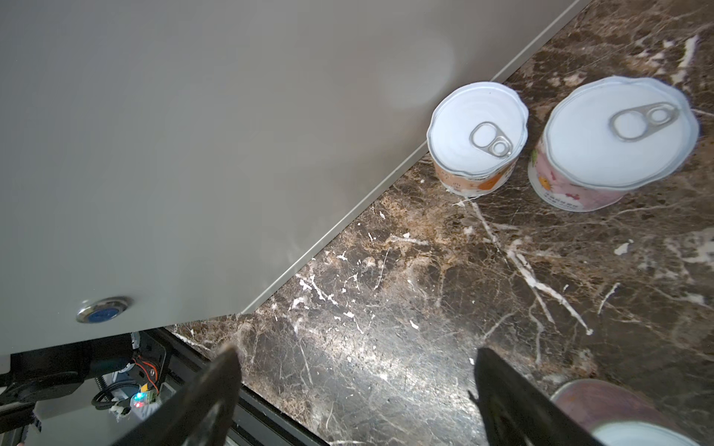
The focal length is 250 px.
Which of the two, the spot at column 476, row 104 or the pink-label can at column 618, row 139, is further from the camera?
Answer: the spot at column 476, row 104
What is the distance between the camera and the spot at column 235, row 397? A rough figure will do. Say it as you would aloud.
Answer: ninety-three millimetres
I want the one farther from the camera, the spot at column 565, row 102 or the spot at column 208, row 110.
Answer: the spot at column 565, row 102
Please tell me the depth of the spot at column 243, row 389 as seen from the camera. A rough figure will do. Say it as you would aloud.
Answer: three hundred twenty-six millimetres
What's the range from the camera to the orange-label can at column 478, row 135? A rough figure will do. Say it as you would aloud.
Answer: two hundred millimetres
